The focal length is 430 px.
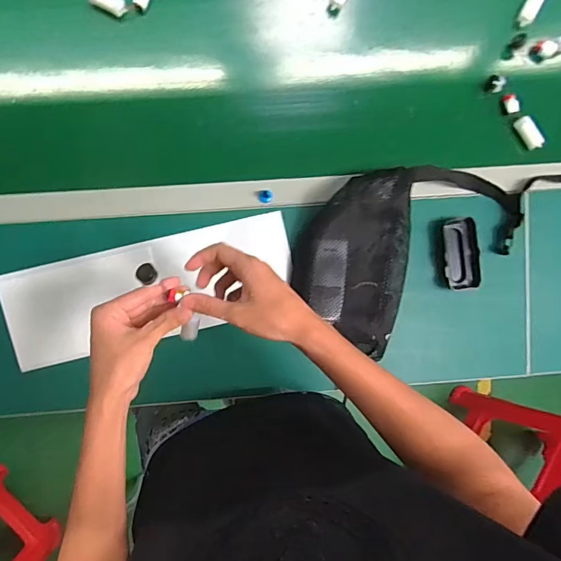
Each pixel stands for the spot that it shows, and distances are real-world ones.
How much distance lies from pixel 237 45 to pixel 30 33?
31.3 cm

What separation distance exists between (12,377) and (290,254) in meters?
0.665

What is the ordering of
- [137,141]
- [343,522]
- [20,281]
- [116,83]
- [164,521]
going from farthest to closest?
[137,141] → [116,83] → [20,281] → [164,521] → [343,522]

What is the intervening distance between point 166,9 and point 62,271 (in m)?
0.425

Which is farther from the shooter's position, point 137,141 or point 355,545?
point 137,141

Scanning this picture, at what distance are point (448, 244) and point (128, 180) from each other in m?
0.557

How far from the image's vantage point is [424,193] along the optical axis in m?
0.684

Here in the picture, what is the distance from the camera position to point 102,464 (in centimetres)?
36.8

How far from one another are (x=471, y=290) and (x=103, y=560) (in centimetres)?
66.3

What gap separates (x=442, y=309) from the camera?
30.34 inches

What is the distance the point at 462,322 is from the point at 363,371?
41.3 centimetres

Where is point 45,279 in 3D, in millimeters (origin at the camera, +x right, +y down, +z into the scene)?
(-363, 2, 626)

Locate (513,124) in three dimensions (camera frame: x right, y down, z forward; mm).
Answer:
(356, -235, 774)

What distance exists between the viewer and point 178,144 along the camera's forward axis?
77.9 centimetres

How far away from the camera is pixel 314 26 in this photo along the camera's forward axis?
731mm

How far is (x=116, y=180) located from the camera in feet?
2.504

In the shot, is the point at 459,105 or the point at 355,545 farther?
the point at 459,105

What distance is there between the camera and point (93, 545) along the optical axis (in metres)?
0.342

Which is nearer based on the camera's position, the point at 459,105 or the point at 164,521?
the point at 164,521

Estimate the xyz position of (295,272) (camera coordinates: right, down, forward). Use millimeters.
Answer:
(18, -7, 674)

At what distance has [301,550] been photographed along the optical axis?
285 mm

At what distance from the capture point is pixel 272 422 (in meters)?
0.537

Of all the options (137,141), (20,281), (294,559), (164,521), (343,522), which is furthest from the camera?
(137,141)
